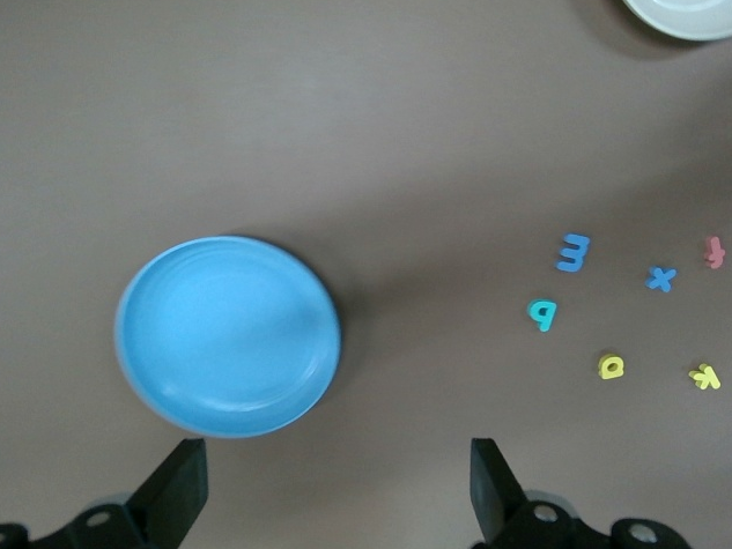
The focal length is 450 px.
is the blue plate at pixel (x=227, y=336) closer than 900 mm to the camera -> Yes
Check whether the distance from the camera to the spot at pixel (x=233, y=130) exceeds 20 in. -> No
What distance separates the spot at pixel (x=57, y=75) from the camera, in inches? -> 14.3 in
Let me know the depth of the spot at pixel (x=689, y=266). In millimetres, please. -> 453 mm
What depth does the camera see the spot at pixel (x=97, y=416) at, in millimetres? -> 440 mm
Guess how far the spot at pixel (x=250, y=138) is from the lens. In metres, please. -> 0.387 m
